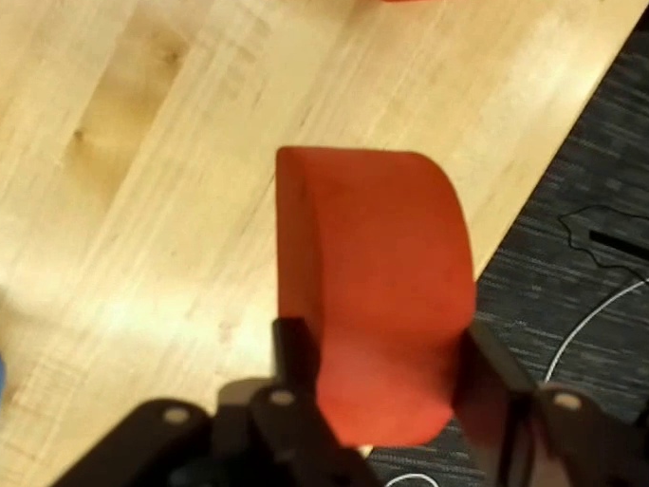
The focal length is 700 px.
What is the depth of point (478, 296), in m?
1.628
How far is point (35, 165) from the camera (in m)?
0.291
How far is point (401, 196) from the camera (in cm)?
17.1
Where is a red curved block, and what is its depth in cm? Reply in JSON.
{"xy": [375, 264], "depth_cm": 16.0}
